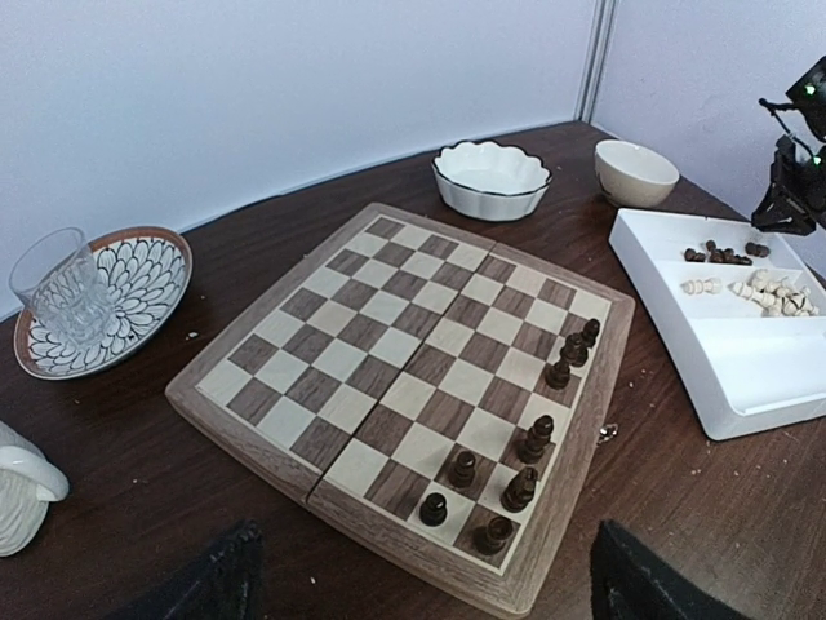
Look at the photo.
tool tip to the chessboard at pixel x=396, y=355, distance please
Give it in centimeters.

Approximately 22.4 centimeters.

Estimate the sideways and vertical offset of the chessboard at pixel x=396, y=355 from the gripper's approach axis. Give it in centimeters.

Left: 2.4 centimeters, down: 6.4 centimeters.

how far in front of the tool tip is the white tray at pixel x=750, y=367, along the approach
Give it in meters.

Approximately 0.232 meters.

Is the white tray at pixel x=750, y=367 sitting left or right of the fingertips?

Right.

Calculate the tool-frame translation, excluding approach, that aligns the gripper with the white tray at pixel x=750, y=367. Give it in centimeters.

Right: 31.2 centimeters, down: 9.2 centimeters.

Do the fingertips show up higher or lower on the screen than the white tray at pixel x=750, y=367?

Lower.

